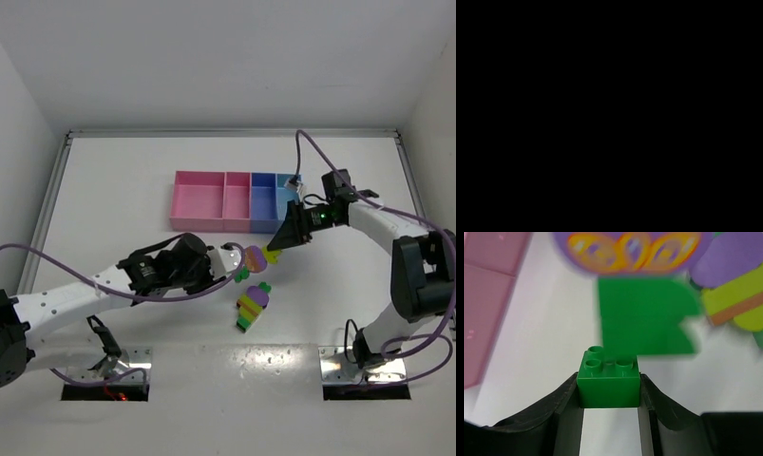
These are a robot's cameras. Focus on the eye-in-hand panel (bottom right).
[INFO] camera distance the point at (741, 316) minus the dark green brick @ (608, 373): 70 mm
[INFO] camera distance the point at (735, 408) minus the point at (675, 250): 135 mm
[INFO] camera distance the point at (569, 347) minus the point at (679, 235): 172 mm
[INFO] camera distance the point at (499, 273) minus the point at (629, 325): 143 mm
